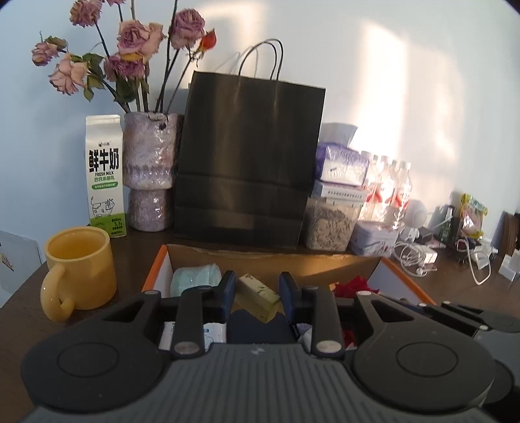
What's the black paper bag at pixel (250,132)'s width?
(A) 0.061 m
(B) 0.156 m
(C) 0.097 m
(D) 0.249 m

D

